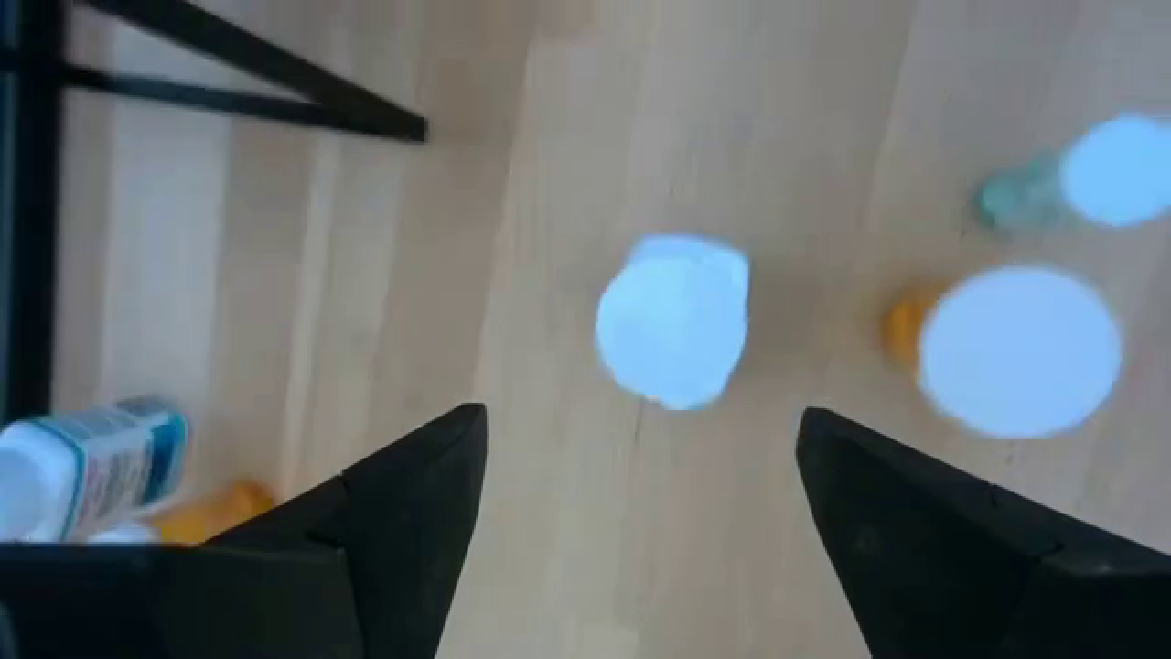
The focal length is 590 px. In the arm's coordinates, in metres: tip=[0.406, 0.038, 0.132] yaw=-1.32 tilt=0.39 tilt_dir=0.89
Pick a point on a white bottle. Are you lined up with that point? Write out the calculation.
White bottle: at (92, 464)
Going straight down, the gripper lands at: (673, 399)
Gap right in the image: about -0.252 m
Gap up in the image: about -0.041 m
Image right, in the arm's axes = (cos(yaw), sin(yaw)) = (cos(-1.32), sin(-1.32)) = (0.248, -0.969)
Image up, in the arm's axes = (-sin(yaw), cos(yaw)) = (0.969, 0.248)
Move = gap right * image right + gap up * image up = -0.252 * (0.248, -0.969) + (-0.041) * (0.969, 0.248) = (-0.102, 0.234) m
Goal = tip + move = (0.406, 0.038) + (-0.102, 0.234) = (0.304, 0.272) m
Length of the move = sqrt((-0.102)^2 + 0.234^2) = 0.255 m
Lined up (within 0.02 m)? 0.255 >= 0.02, so no
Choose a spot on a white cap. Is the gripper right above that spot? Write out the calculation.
White cap: at (1018, 337)
Going straight down, the gripper lands at: (673, 399)
Gap right in the image: about 0.087 m
Gap up in the image: about 0.016 m
Image right, in the arm's axes = (cos(yaw), sin(yaw)) = (cos(-1.32), sin(-1.32)) = (0.248, -0.969)
Image up, in the arm's axes = (-sin(yaw), cos(yaw)) = (0.969, 0.248)
Move = gap right * image right + gap up * image up = 0.087 * (0.248, -0.969) + 0.016 * (0.969, 0.248) = (0.037, -0.080) m
Goal = tip + move = (0.406, 0.038) + (0.037, -0.080) = (0.443, -0.042) m
Length of the move = sqrt(0.037^2 + (-0.080)^2) = 0.088 m
Lined up (within 0.02 m)? 0.088 >= 0.02, so no
